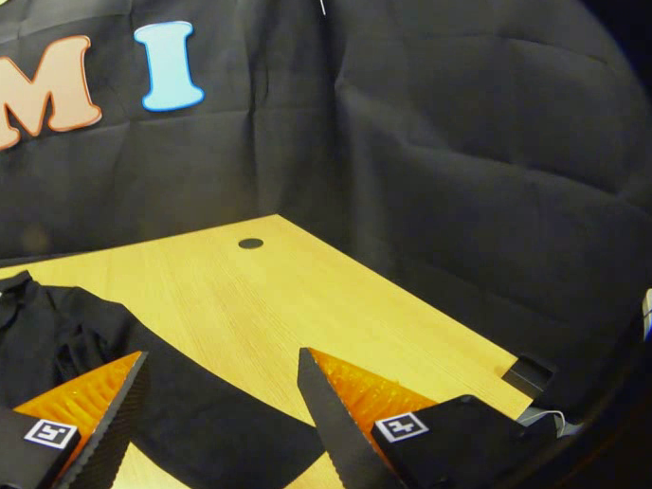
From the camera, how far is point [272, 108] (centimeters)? Approximately 75.9 cm.
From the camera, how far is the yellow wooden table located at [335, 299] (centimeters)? Approximately 44.9 cm.
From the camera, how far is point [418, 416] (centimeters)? Approximately 8.6 cm.
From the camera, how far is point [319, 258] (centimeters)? Approximately 56.9 cm.
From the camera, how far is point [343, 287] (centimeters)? Approximately 48.0 cm.
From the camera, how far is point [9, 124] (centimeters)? Approximately 41.6 cm.
